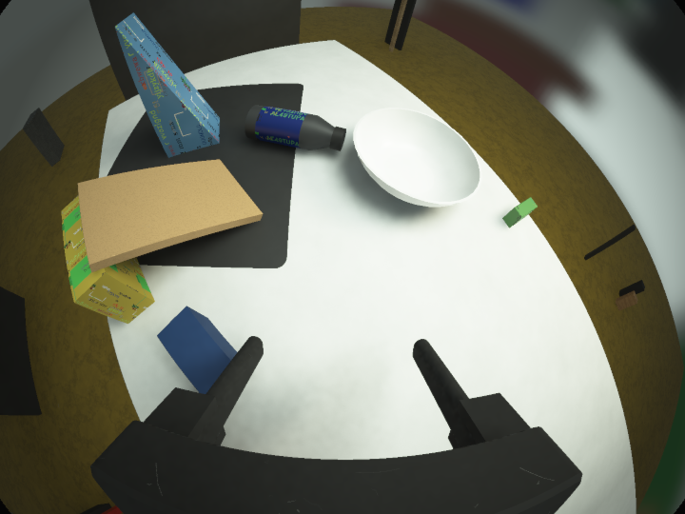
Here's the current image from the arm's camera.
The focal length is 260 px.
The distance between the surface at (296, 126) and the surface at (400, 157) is 14.4 centimeters.
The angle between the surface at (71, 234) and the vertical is 90°.
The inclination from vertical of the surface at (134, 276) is 0°.
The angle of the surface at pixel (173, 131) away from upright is 0°.
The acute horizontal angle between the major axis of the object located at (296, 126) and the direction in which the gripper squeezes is 14°.
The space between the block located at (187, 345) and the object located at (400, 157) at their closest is 20.8 centimeters.
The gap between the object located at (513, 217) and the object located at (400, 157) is 7.0 centimeters.
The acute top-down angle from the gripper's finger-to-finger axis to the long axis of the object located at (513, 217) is 30°.
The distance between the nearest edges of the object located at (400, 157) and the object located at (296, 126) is 1.4 centimeters.
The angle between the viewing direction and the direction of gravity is 25°.
